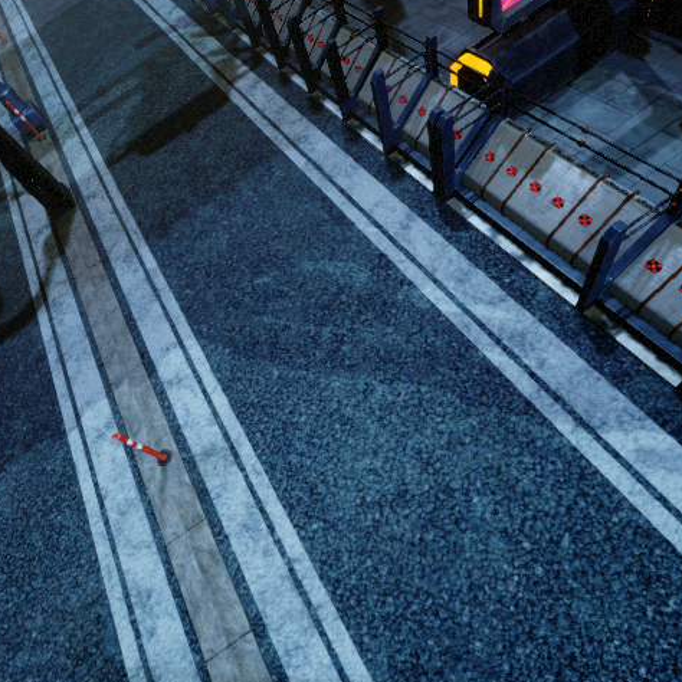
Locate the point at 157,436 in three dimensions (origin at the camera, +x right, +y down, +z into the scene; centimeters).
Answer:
(-239, 124, 577)

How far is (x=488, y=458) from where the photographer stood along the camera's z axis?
4.78 m

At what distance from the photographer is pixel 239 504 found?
513 cm

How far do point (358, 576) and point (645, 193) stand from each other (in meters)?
5.46

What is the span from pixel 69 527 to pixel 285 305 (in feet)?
12.9

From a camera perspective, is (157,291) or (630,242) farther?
(157,291)

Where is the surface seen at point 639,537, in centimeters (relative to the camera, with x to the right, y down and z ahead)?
(257, 171, 420)

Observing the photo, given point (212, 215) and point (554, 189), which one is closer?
point (554, 189)

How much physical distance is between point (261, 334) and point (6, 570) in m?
4.35

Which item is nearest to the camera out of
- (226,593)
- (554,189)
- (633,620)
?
(633,620)

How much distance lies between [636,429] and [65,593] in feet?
21.0

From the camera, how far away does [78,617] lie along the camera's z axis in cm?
493

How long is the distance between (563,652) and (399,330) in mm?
3426

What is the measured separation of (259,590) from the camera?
184 inches

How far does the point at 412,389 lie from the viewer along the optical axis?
5.31 m

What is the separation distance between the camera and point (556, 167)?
5.44 metres

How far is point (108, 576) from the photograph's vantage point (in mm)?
5077

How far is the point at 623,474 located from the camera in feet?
14.6

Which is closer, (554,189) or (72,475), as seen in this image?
(554,189)

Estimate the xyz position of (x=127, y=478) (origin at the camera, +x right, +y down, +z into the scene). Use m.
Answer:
(-2.74, 1.75, 5.64)

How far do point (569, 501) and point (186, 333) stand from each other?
200 inches

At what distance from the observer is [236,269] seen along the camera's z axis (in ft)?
22.4

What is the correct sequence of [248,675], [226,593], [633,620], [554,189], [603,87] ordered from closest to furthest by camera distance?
[633,620]
[248,675]
[226,593]
[554,189]
[603,87]
